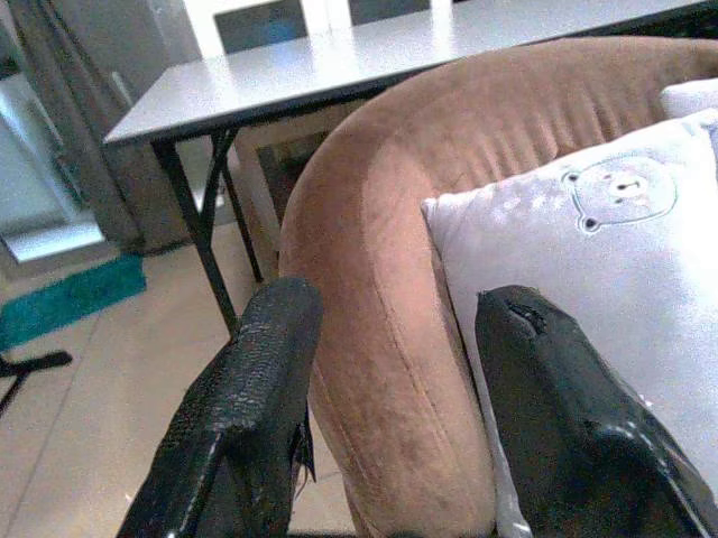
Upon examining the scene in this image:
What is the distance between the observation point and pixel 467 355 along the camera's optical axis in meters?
0.452

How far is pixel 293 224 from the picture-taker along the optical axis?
0.465 meters

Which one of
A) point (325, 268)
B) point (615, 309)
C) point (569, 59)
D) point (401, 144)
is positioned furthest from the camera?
point (569, 59)

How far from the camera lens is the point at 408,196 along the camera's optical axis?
0.504m

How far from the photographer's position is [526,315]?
3.16 inches

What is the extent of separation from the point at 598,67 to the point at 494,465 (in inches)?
21.64

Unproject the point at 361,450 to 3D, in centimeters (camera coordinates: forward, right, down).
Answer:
(35.6, -0.4, 14.2)

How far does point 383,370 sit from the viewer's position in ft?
1.217

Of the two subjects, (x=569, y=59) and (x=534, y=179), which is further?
(x=569, y=59)

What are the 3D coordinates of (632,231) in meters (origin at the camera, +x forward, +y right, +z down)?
(0.370, 0.216, -0.030)

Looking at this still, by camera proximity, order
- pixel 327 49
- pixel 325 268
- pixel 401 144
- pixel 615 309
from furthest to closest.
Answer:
pixel 327 49, pixel 401 144, pixel 325 268, pixel 615 309

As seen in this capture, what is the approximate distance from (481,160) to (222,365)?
0.553m

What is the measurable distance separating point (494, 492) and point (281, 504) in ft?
1.344

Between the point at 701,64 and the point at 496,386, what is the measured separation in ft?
2.419

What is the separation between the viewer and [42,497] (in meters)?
0.992

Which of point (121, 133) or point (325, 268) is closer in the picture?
point (325, 268)

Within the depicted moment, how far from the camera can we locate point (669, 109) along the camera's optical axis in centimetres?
51.9

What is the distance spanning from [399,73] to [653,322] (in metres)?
0.508

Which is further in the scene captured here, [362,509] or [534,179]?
[534,179]

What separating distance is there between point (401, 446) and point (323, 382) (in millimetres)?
79

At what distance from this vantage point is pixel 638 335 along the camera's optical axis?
13.81 inches

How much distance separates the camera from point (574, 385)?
2.54 inches

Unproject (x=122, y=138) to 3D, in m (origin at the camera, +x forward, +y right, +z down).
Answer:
(0.656, -0.353, -0.189)
